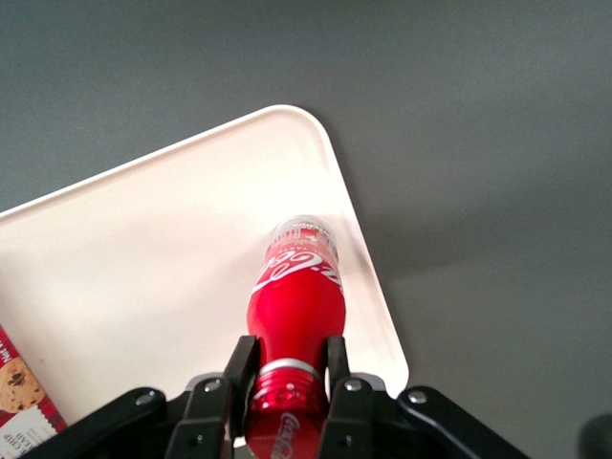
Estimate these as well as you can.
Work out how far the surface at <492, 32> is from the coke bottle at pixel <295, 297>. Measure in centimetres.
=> 22.3 centimetres
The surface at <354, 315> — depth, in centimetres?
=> 29.3 centimetres
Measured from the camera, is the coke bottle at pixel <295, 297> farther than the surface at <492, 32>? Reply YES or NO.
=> NO
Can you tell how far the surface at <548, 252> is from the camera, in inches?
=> 11.3 inches
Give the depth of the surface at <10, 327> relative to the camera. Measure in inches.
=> 11.5 inches
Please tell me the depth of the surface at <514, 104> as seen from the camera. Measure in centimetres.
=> 25.6 centimetres
